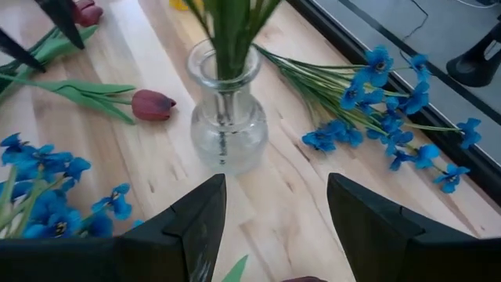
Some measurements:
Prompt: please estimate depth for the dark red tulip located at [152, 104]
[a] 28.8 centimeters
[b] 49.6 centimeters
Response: a

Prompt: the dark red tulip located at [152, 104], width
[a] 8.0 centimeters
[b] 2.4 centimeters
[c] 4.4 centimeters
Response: c

